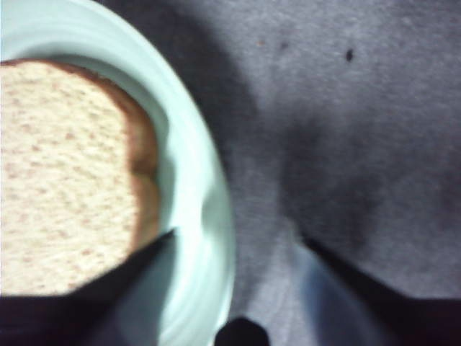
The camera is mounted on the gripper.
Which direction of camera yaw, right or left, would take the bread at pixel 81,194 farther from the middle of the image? Right.
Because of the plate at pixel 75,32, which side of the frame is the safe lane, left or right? Right.
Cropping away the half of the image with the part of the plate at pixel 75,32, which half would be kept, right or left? Right.
